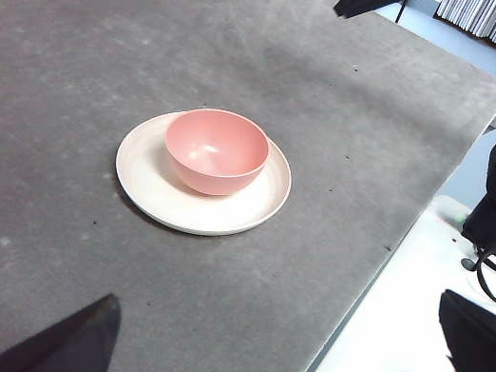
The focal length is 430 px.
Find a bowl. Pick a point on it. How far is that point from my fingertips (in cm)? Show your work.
Where the fingertips would meet: at (285, 304), depth ≈ 12.3 cm
Bowl: at (219, 149), depth ≈ 54.8 cm
Ahead = object depth - fingertip depth = 54.8 - 12.3 = 42.5 cm
Right of the fingertips ≈ -8.1 cm
Down from the fingertips ≈ -9.4 cm
Distance = sqrt(ahead^2 + right^2 + down^2) = sqrt(42.5^2 + (-8.1)^2 + (-9.4)^2) = 44.3 cm
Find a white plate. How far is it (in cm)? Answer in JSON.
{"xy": [151, 183], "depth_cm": 49.6}
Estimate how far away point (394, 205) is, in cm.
58.1
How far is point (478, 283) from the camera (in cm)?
51.4
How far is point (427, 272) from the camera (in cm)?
50.9
